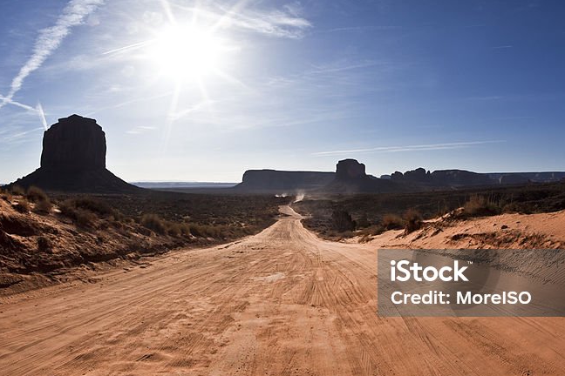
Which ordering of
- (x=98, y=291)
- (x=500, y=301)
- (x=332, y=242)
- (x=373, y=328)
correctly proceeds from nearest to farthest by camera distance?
(x=373, y=328) → (x=500, y=301) → (x=98, y=291) → (x=332, y=242)

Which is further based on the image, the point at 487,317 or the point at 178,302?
the point at 178,302

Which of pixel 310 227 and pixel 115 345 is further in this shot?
pixel 310 227

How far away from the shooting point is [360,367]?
4570 mm

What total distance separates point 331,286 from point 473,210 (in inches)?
345

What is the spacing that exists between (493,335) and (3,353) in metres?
6.71

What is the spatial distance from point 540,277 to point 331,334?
5229mm

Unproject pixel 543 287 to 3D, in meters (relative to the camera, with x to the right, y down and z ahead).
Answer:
(5.29, 2.03, 7.58)

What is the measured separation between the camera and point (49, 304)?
24.8 ft

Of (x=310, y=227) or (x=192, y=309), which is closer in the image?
(x=192, y=309)

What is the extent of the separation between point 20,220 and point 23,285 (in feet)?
9.45

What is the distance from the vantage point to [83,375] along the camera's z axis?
14.6ft

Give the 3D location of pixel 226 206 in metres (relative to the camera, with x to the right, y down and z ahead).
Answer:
(-8.27, 2.87, 56.73)

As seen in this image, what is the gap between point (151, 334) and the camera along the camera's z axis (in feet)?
18.9

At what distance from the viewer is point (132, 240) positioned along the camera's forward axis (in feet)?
47.2

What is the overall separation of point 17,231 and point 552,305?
12.5m

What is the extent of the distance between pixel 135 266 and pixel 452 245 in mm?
9883

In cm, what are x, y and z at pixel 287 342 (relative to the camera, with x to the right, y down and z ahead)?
(8, 219, 539)

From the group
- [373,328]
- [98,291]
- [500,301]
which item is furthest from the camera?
[98,291]

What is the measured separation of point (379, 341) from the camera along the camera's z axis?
5369mm

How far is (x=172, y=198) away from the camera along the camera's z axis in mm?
64634

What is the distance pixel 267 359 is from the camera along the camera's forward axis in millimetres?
4837

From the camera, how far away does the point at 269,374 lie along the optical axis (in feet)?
14.5
